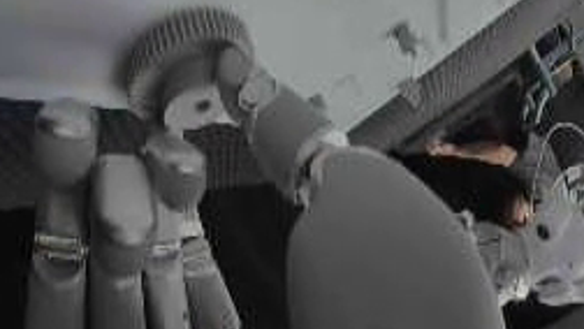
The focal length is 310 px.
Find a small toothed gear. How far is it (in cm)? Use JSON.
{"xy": [186, 38], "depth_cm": 11.4}
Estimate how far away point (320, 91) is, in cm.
24.4
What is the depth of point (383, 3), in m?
0.166
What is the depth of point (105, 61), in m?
0.119
